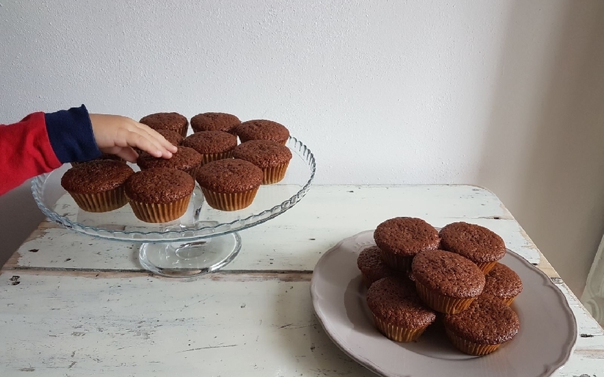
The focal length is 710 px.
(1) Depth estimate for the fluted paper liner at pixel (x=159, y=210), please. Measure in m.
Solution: Roughly 0.761 metres.
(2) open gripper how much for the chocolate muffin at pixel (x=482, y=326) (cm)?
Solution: I'd put it at 6.8 centimetres.
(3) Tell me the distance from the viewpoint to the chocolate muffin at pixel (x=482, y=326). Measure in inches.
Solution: That's 26.2 inches.
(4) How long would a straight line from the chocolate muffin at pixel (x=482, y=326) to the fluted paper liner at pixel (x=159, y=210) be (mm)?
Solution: Roughly 350 millimetres.
